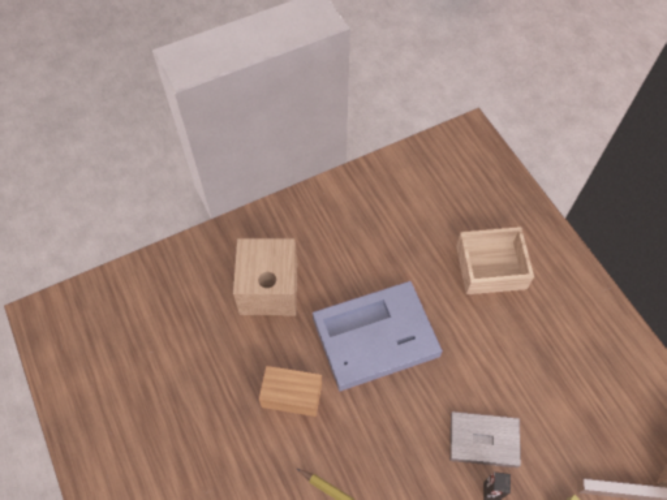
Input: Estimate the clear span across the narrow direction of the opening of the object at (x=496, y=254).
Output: Approx. 5.4 cm
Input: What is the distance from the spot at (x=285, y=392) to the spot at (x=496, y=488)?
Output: Approx. 21.6 cm
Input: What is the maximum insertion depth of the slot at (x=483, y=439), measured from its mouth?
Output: Approx. 0.6 cm
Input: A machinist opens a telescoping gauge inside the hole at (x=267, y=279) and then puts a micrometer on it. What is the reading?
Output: Approx. 1.9 cm
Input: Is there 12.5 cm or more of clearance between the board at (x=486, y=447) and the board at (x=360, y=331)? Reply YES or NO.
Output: NO
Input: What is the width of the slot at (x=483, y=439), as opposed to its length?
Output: Approx. 0.9 cm
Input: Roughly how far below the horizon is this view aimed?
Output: Approx. 62 deg
